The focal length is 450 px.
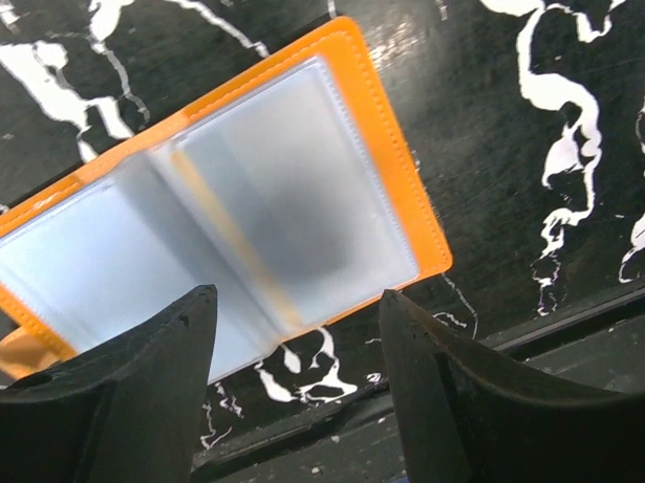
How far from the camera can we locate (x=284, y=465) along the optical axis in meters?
0.255

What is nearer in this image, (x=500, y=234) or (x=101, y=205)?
(x=101, y=205)

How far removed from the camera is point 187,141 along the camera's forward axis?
0.459ft

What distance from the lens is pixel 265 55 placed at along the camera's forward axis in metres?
0.138

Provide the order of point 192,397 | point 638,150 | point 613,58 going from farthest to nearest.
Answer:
point 638,150
point 613,58
point 192,397

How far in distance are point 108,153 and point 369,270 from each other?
0.333 ft

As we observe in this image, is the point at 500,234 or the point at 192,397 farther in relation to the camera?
the point at 500,234

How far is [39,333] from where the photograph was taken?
171 millimetres

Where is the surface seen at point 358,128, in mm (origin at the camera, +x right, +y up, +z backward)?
(11, 36, -147)

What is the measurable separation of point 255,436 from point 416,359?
0.165m

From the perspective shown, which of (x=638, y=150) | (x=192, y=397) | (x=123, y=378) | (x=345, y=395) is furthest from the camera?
(x=345, y=395)

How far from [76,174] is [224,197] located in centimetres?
4.9

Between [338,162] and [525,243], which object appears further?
[525,243]

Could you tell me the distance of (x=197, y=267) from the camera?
16.4 centimetres

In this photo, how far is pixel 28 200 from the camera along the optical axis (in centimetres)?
14.6

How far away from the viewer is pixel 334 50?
0.442 ft

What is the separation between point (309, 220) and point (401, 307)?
5.2 cm

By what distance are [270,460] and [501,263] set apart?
165 millimetres

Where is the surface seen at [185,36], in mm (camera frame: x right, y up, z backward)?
(-41, 61, -132)

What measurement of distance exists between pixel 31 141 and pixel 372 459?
0.235 metres

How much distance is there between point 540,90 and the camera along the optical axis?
0.520ft

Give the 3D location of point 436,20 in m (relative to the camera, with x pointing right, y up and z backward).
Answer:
(0.035, 0.068, -0.141)

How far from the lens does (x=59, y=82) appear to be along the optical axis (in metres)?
0.133
